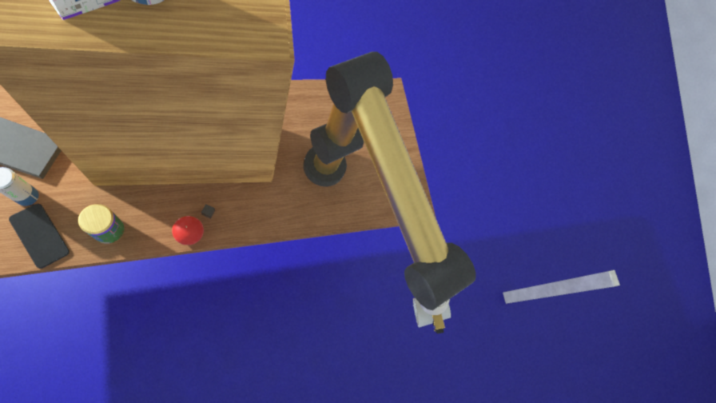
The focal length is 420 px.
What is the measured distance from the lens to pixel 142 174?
1.09 metres

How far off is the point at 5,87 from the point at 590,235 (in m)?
2.64

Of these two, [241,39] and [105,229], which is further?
[105,229]

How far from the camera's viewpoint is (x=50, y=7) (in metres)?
0.64

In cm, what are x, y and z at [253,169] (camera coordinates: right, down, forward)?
(-28.4, -8.8, 114.5)

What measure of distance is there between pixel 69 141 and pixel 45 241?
322mm

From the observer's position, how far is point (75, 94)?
736 mm

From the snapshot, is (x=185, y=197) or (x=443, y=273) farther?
(x=185, y=197)

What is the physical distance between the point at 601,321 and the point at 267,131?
2.18 m

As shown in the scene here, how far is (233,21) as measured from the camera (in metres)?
0.72

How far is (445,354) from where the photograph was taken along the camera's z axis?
2005 mm

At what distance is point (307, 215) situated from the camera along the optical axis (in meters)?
1.25

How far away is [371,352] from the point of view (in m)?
1.92

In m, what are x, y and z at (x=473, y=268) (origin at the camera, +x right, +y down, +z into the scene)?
(0.234, 0.135, 0.851)

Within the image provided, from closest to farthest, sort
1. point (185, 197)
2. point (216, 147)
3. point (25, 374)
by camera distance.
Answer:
point (216, 147)
point (185, 197)
point (25, 374)

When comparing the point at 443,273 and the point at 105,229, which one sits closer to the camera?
the point at 443,273

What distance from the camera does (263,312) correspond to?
6.091ft

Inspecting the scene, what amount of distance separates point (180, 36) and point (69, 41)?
0.512 feet

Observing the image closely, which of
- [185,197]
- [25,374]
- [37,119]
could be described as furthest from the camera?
[25,374]

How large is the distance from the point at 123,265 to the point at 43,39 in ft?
4.46

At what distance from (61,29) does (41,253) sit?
64.7 centimetres

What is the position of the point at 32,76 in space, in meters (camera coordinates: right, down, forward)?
(-0.524, -0.201, 0.677)

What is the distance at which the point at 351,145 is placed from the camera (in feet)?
3.63
